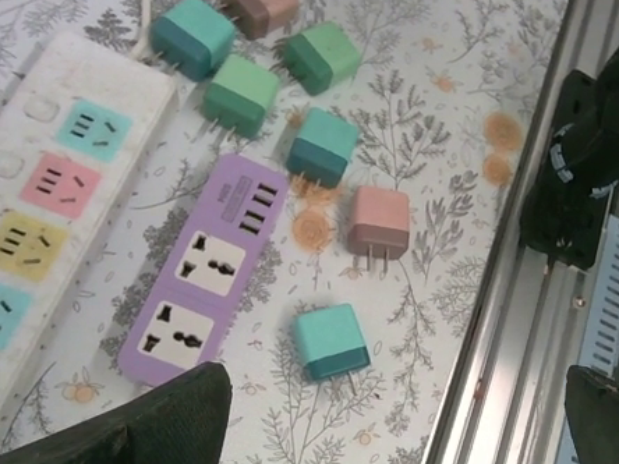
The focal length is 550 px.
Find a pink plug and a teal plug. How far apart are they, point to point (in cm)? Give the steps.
Pink plug: at (382, 220), depth ~ 39.0 cm
Teal plug: at (193, 36), depth ~ 38.0 cm
Offset across the image ~ 18.5 cm
Depth offset = 39.0 - 38.0 = 1.0 cm
Distance = sqrt(offset across the image**2 + depth offset**2) = sqrt(18.5**2 + 1.0**2) = 18.5 cm
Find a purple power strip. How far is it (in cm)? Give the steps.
Location: (177, 333)
Edge pixels: (168, 257), (241, 294)
Size in the image = sqrt((241 - 168)**2 + (294 - 257)**2) = 82 px
True size ~ 4.9 cm
Depth = focal length * true size / size in the image = 550 * 4.9 / 82 = 32.9 cm
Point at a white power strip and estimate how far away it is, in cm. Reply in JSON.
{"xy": [38, 192], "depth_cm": 31.6}
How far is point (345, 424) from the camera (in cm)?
37.1
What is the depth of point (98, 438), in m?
0.091
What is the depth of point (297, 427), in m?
0.360
